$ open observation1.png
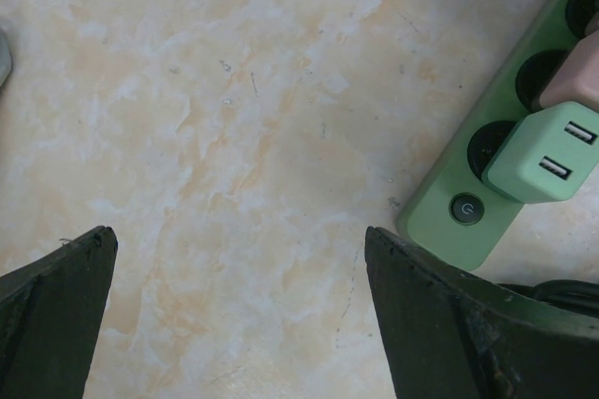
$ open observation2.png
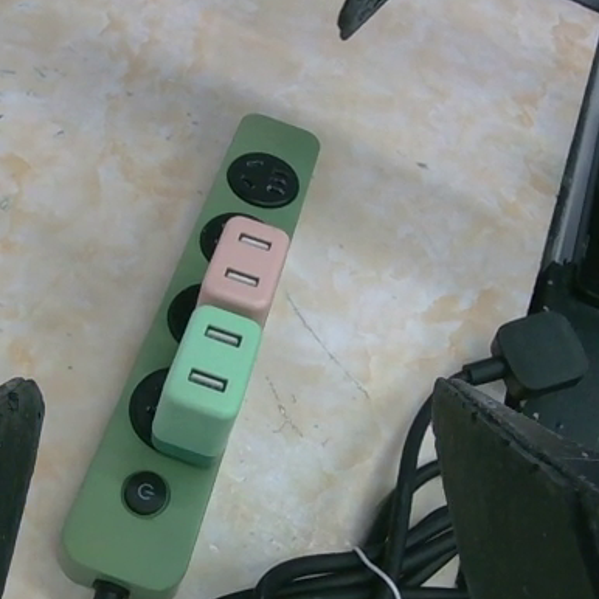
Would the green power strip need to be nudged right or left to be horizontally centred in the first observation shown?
Left.
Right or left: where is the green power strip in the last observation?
Left.
